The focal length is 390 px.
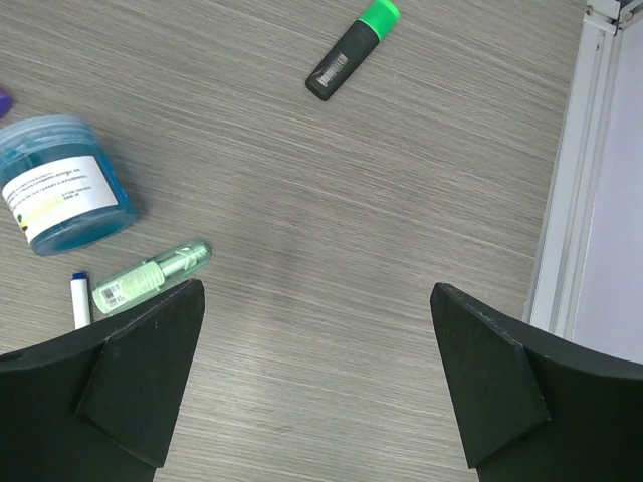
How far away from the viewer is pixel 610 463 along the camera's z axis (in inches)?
2.41

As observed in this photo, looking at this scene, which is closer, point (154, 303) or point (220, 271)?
point (154, 303)

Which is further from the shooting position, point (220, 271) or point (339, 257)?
point (339, 257)

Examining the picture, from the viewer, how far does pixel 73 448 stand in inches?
2.85

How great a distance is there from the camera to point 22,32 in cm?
29.2

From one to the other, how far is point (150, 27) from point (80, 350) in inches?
12.43

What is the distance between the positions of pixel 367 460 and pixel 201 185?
260 mm

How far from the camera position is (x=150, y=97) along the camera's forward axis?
0.307m

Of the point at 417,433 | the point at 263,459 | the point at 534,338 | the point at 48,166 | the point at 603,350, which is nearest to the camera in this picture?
the point at 534,338

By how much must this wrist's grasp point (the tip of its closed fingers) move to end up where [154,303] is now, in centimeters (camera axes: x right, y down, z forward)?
(-4.6, 0.0, -3.6)

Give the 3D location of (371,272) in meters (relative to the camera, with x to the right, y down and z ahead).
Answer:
(0.041, 0.027, 0.334)

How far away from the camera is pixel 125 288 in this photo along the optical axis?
27.9 centimetres

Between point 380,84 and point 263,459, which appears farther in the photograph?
point 380,84

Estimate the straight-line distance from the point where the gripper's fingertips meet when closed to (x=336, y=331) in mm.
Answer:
183

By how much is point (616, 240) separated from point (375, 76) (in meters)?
0.295

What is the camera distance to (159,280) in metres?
0.285

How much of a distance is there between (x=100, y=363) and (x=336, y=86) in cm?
30.1

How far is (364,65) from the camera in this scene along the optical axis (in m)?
0.348

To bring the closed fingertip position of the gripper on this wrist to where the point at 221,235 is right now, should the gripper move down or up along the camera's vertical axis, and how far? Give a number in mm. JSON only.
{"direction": "up", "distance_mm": 22}

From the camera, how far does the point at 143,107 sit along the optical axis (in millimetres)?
306

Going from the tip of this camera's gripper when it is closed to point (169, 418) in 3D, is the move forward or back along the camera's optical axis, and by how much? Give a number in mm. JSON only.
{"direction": "back", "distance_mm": 34}

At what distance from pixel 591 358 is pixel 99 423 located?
0.326ft

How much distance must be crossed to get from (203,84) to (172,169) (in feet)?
0.243

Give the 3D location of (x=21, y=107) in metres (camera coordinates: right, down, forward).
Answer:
(-0.223, -0.098, 0.288)

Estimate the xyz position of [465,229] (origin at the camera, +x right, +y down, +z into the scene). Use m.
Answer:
(0.129, -0.010, 0.356)

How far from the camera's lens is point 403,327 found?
1.101 feet

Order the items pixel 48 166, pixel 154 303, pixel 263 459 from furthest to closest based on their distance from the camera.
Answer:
pixel 263 459 → pixel 48 166 → pixel 154 303
